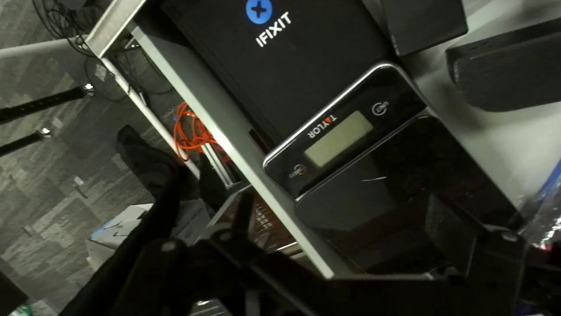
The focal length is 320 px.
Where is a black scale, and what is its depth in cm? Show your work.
Location: (373, 158)
Endpoints: (326, 238), (451, 136)
Apparent size = √((451 - 326)² + (238 - 136)²) = 161 px
Real size ≈ 14.9 cm
Distance = focal length · real size / apparent size = 320 · 14.9 / 161 = 29.6 cm
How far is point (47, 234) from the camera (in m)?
2.048
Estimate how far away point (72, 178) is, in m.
1.693
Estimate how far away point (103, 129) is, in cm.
145.4
